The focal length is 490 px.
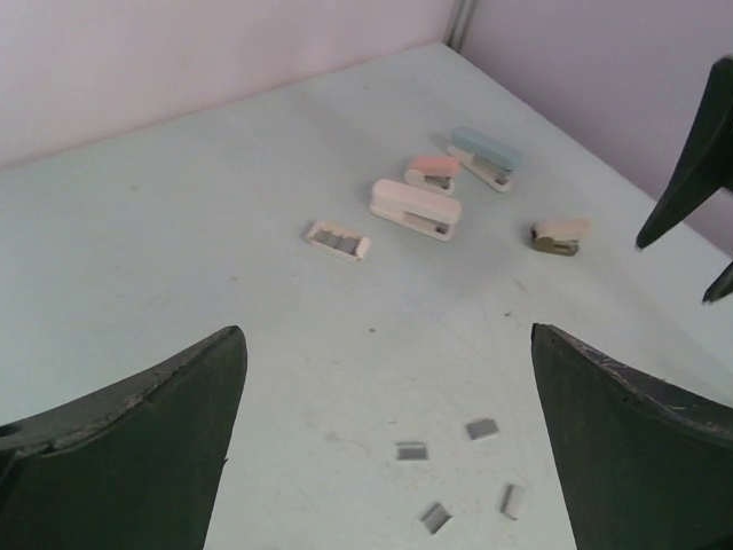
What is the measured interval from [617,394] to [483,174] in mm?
605

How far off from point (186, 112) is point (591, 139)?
2.062ft

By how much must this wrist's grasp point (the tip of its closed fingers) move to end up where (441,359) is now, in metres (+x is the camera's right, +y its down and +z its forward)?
(0.069, 0.066, 0.341)

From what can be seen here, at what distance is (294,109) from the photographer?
683 millimetres

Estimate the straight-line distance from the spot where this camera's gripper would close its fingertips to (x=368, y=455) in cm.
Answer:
30.5

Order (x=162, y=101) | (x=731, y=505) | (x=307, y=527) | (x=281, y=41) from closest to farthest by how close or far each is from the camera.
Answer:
1. (x=731, y=505)
2. (x=307, y=527)
3. (x=162, y=101)
4. (x=281, y=41)

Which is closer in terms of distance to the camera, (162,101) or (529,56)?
(162,101)

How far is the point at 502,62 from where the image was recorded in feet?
2.83

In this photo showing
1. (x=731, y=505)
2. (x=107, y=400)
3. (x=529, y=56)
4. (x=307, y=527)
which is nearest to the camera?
(x=731, y=505)

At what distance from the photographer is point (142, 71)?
0.57 meters

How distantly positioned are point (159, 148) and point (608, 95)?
0.66m

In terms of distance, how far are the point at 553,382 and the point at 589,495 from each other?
30 mm

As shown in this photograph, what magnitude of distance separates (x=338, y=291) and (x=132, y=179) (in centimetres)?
26.4

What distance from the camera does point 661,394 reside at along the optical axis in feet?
0.29

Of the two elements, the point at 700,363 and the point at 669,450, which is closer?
the point at 669,450

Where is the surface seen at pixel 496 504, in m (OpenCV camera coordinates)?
(0.112, 0.197, 0.415)

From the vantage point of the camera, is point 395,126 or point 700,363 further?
point 395,126

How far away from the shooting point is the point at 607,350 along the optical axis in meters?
0.53

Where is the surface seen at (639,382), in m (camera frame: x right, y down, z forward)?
(0.054, 0.021, 0.094)

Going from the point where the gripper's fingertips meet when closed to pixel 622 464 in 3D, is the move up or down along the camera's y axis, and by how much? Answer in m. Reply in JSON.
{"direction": "down", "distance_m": 0.017}

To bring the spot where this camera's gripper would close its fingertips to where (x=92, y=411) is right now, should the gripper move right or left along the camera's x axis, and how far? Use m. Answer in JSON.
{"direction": "left", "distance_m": 0.053}

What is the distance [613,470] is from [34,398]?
1.463ft

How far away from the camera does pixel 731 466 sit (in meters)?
0.06

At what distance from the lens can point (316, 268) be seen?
20.84 inches

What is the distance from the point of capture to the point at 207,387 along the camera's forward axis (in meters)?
0.12

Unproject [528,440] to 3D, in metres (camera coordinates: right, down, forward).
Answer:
(0.153, 0.156, 0.454)

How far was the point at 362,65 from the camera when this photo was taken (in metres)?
0.78
